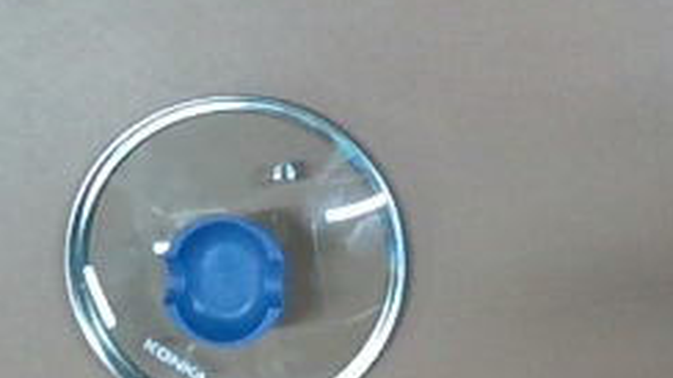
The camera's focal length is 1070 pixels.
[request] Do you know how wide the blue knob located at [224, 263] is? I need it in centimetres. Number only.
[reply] 5.4
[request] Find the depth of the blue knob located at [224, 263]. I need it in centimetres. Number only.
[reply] 49.9
